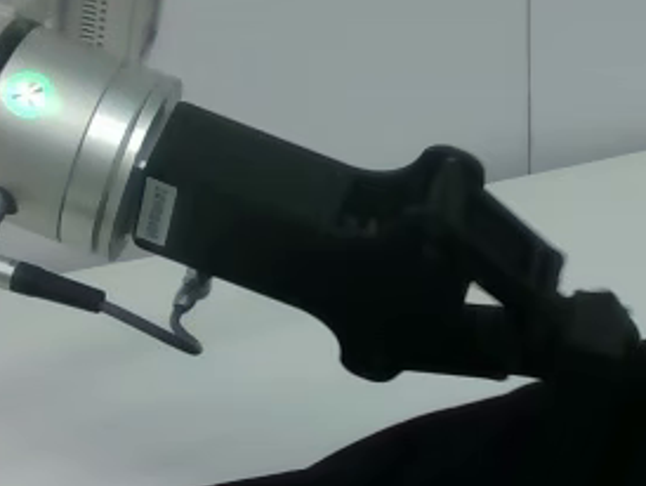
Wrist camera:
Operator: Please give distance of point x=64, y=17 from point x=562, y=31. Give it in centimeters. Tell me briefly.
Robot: Straight-line distance, point x=64, y=17 to point x=562, y=31: 57.6 cm.
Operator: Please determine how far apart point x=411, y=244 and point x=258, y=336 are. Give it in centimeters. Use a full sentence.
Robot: The segment joining point x=411, y=244 and point x=258, y=336 has a length of 29.2 cm.
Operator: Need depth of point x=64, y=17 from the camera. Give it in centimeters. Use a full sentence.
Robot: The distance between the lens and point x=64, y=17 is 50.4 cm.
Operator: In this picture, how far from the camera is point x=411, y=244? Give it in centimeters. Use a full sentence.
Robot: Point x=411, y=244 sits 43.7 cm from the camera.
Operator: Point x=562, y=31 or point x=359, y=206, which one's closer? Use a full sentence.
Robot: Comparing point x=359, y=206 and point x=562, y=31, the smaller distance from the camera belongs to point x=359, y=206.
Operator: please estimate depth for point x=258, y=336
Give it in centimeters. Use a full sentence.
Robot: The z-distance from the camera to point x=258, y=336 is 71.9 cm.
